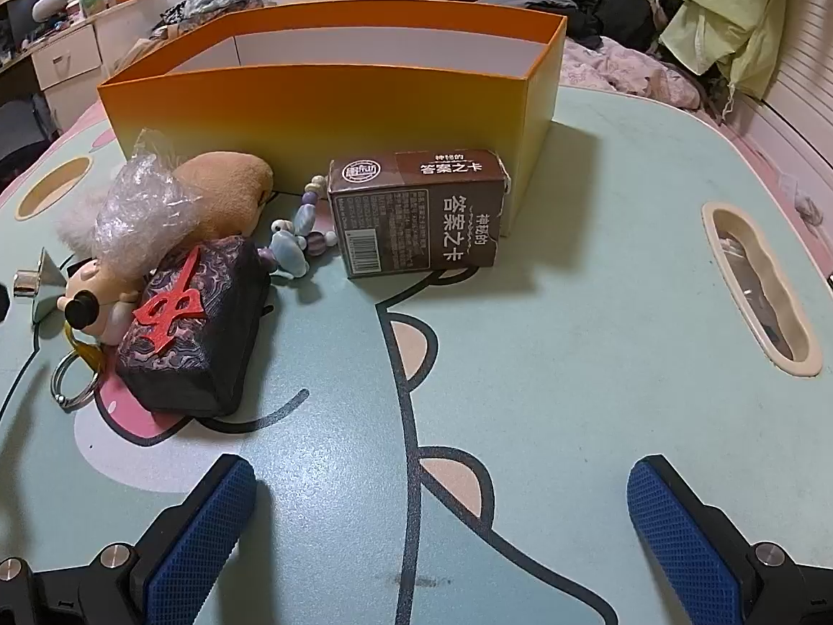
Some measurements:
Do you know how wide the brown card box is in centimeters?
5.5
Which is closer to the camera if you compare the dark pouch and the brown card box?
dark pouch
